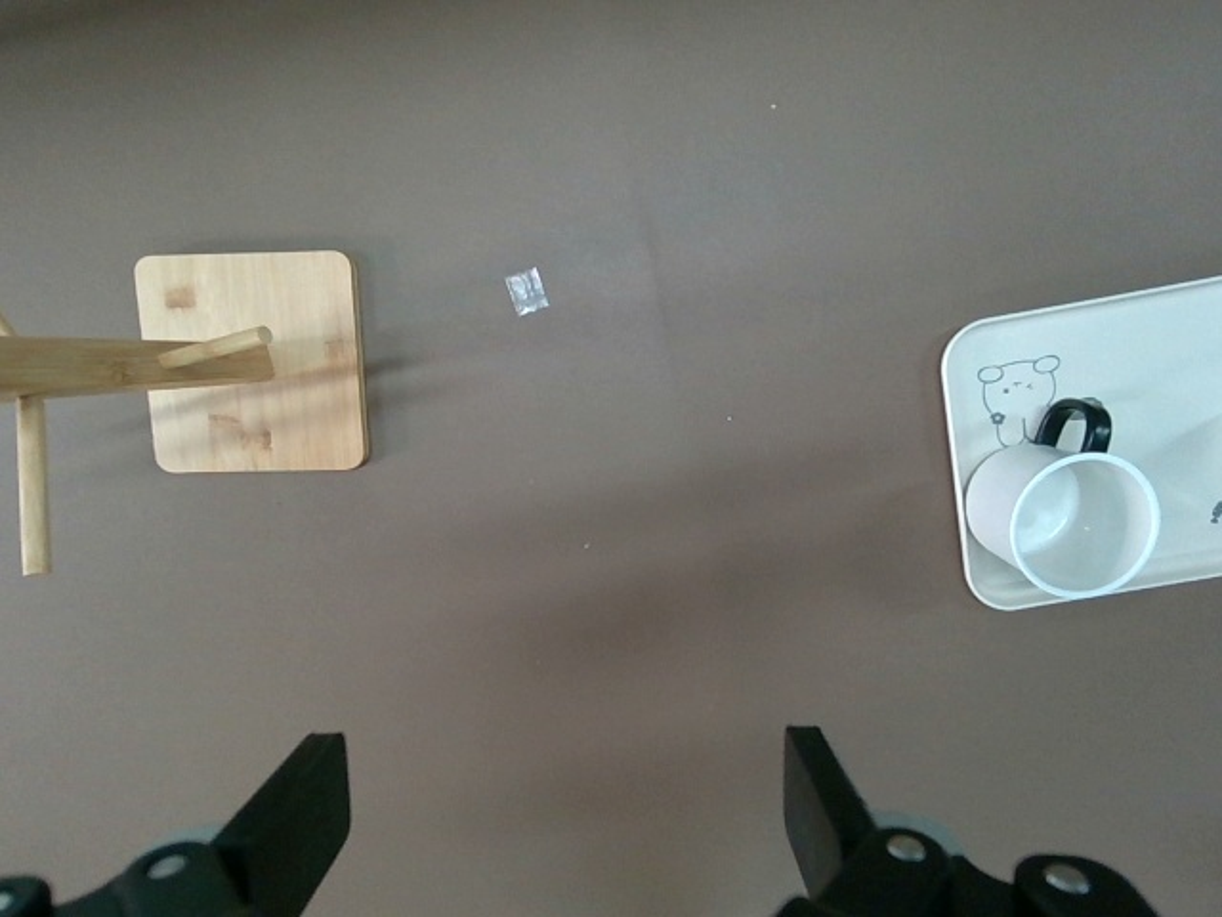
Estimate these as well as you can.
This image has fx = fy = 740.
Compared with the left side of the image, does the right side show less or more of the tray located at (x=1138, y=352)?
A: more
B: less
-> A
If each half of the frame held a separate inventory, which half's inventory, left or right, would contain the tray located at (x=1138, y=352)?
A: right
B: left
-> A
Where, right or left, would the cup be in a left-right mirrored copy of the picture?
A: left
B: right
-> A
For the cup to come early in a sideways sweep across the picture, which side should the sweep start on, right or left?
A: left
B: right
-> B
